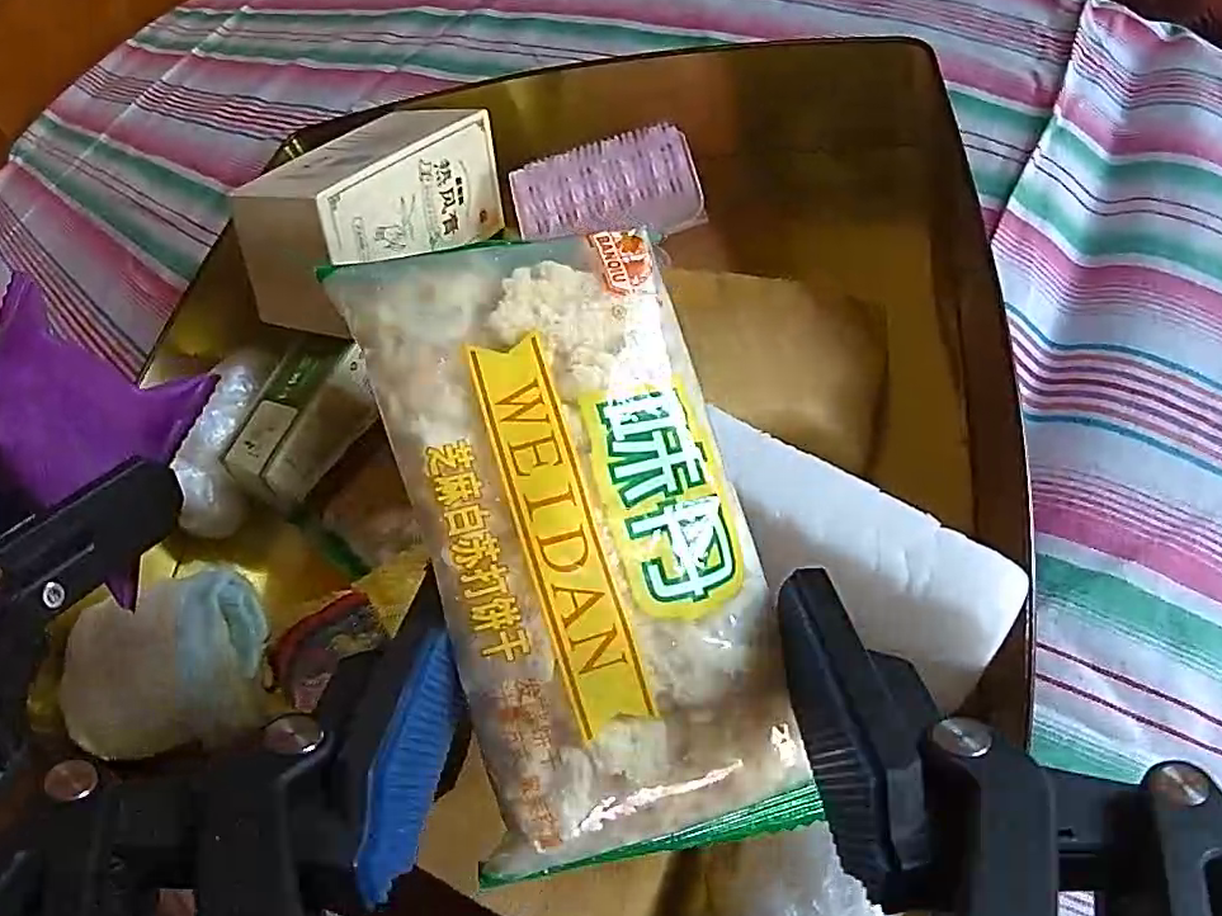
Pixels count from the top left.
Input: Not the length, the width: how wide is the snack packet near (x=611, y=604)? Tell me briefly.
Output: Roughly 4.6 cm.
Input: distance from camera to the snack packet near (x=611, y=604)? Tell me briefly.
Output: Around 10.8 cm.
